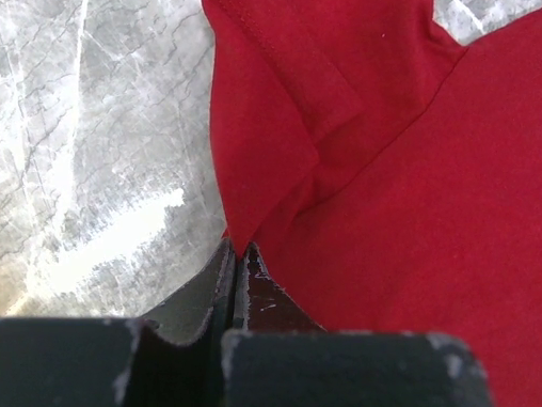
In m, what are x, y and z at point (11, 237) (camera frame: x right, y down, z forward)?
(-0.120, 0.016, 0.188)

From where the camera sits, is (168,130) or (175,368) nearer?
(175,368)

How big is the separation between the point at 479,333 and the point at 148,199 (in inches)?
7.07

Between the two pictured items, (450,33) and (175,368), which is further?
(450,33)

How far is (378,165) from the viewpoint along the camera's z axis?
0.671ft

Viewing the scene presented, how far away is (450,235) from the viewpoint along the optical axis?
0.211 meters

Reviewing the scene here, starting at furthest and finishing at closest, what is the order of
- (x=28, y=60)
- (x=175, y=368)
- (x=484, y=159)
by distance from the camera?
(x=484, y=159) → (x=28, y=60) → (x=175, y=368)

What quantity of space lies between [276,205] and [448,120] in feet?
0.314

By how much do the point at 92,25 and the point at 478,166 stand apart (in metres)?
0.196

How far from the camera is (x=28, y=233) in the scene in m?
0.189

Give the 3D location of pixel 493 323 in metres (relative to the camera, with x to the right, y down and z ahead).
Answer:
(0.114, 0.061, 0.217)

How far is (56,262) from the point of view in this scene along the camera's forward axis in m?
0.192

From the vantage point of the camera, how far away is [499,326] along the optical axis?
0.713 ft

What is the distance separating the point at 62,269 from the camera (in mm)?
192

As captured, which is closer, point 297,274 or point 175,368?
point 175,368

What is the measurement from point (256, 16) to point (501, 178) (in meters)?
0.143

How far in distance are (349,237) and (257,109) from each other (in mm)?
75

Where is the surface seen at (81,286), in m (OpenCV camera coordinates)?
(-0.089, 0.039, 0.194)

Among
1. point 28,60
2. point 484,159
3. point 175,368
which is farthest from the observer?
point 484,159

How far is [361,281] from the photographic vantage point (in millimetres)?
208

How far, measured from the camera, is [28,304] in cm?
19.1

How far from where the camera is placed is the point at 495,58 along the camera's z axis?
20.9cm

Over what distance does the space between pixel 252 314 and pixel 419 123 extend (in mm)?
157
